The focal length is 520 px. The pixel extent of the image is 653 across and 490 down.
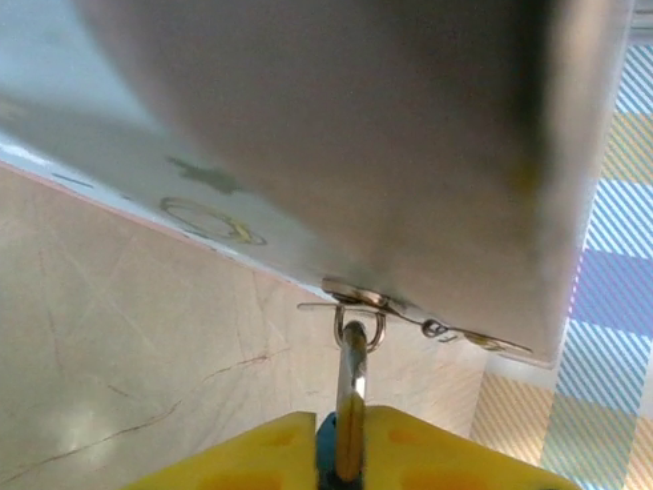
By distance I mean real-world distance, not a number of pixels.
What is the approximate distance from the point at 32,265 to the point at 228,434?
78 millimetres

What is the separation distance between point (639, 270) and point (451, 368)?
1.099ft

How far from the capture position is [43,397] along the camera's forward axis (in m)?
0.087

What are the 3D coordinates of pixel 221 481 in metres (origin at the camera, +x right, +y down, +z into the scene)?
(-0.014, 0.032, 0.071)

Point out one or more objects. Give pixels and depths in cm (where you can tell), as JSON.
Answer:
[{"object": "padlock", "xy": [327, 446], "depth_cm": 8.6}, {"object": "hasp ring", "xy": [359, 317]}]

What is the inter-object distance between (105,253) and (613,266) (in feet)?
2.095

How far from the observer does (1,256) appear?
7.6cm

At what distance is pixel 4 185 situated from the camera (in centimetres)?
7.4

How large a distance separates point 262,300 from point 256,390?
2.7 centimetres

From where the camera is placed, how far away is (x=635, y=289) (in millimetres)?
594

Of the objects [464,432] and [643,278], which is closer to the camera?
[464,432]

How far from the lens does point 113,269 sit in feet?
0.311

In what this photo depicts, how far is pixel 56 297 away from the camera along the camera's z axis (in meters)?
0.086

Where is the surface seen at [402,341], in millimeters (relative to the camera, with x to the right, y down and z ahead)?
(39, 49, 268)

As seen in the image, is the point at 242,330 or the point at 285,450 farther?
the point at 242,330

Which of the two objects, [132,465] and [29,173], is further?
[132,465]

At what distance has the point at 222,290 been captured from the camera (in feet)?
0.410

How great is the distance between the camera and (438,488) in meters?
0.071
